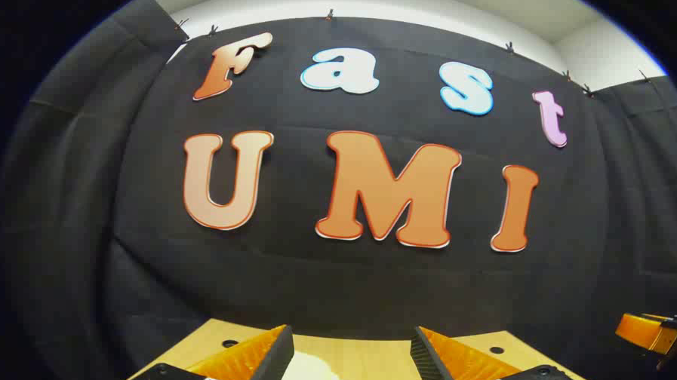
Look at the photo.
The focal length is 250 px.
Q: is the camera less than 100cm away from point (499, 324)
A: yes
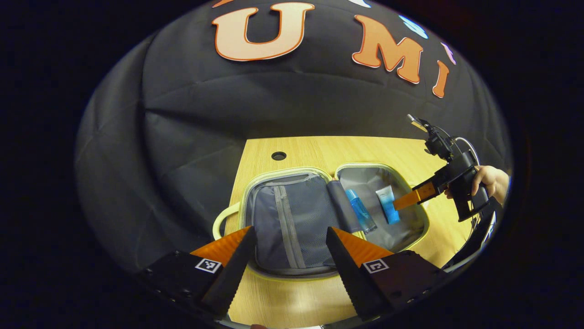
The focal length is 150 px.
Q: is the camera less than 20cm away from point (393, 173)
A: no
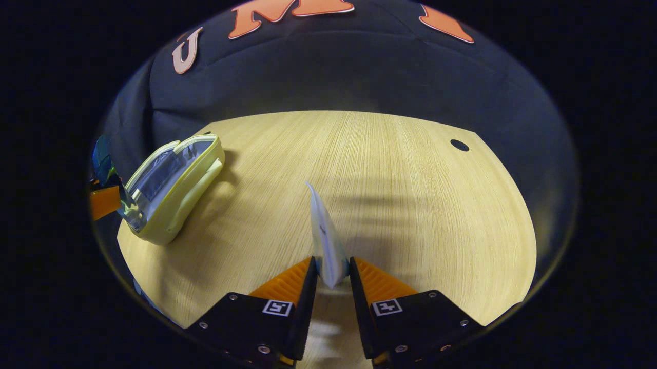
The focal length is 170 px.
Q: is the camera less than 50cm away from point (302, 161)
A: yes
